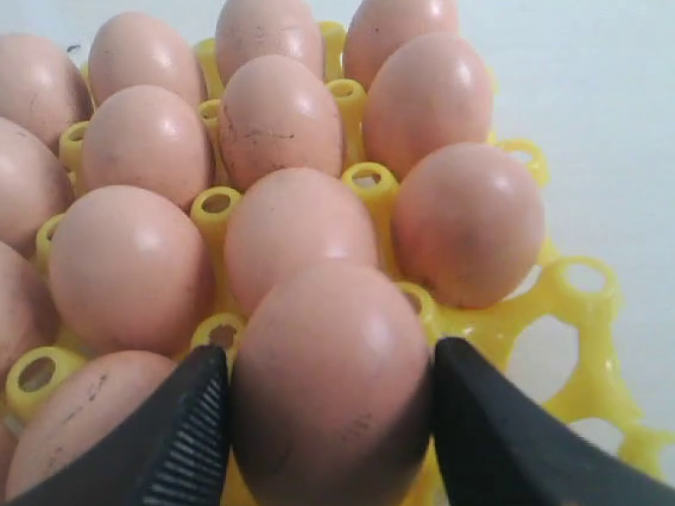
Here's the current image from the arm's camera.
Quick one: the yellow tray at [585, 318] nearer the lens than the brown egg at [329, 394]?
no
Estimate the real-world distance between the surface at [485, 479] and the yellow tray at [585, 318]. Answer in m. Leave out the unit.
0.079
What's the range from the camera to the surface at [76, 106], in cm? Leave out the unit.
21.5
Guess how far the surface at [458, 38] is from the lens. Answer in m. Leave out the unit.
0.190
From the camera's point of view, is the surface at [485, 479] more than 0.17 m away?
no
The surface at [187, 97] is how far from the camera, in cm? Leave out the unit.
21.2
